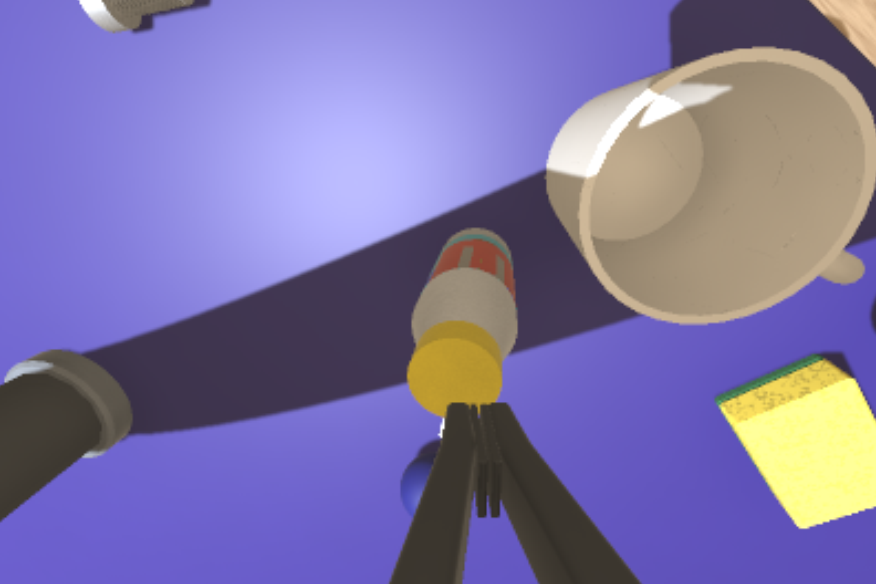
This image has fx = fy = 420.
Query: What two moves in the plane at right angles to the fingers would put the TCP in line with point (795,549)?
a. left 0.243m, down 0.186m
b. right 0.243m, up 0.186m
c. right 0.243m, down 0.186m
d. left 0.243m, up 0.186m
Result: c
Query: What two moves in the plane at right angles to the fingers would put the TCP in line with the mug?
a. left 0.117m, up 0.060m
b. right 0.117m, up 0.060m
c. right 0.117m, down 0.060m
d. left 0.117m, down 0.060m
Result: b
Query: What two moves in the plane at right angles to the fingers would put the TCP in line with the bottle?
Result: Left 0.001m, up 0.018m
